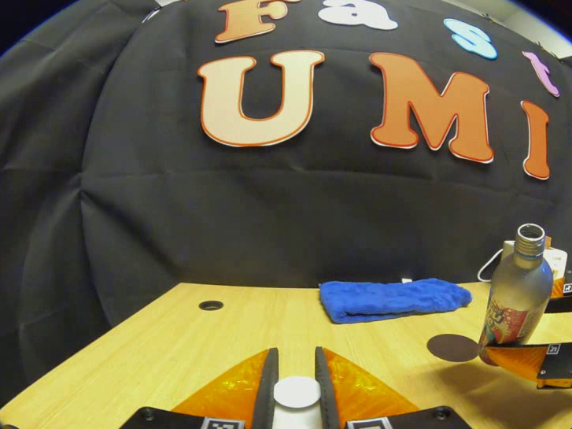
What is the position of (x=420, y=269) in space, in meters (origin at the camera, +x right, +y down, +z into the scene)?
(0.364, 0.158, 0.594)

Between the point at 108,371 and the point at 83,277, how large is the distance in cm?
44.1

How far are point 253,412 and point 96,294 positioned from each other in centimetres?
74.9

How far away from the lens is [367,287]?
1.813ft

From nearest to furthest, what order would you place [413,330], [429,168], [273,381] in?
1. [273,381]
2. [413,330]
3. [429,168]

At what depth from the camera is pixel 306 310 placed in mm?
498

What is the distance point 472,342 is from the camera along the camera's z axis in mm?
279

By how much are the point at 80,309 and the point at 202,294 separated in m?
0.373

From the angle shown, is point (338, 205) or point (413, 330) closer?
point (413, 330)

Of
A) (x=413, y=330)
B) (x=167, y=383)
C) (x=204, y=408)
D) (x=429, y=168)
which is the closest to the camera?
(x=204, y=408)

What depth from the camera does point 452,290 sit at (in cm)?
45.0

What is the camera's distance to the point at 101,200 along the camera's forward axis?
1.827 ft

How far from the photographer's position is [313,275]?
636 millimetres

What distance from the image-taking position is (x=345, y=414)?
6.4 centimetres

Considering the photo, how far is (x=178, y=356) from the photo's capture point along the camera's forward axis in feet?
0.946

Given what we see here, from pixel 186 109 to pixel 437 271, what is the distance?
0.840 meters

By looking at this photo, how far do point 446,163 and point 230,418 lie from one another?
682 millimetres

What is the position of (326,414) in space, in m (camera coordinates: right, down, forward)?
(0.015, 0.084, 0.065)

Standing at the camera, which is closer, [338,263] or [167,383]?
[167,383]

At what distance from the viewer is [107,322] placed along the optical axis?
567 mm

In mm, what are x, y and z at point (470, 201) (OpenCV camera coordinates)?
(480, -57, 531)

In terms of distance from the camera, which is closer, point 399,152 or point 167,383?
point 167,383

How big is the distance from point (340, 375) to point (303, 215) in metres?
0.526
